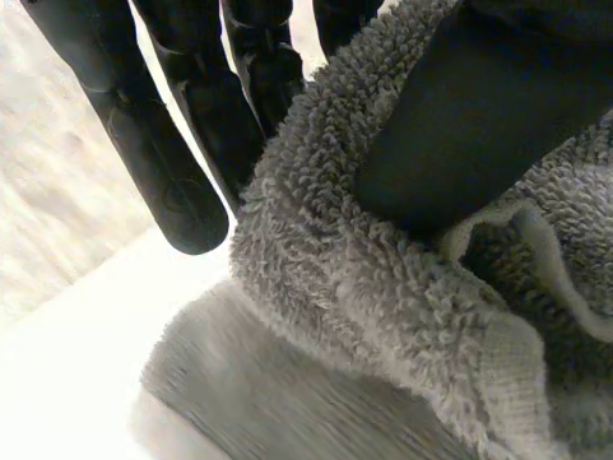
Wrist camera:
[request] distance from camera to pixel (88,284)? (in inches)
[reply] 22.5
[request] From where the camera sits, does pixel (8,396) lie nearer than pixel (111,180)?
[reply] yes
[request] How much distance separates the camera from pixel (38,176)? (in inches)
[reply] 24.1
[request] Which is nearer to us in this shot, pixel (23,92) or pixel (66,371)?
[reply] pixel (66,371)
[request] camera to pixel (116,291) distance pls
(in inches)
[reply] 20.7
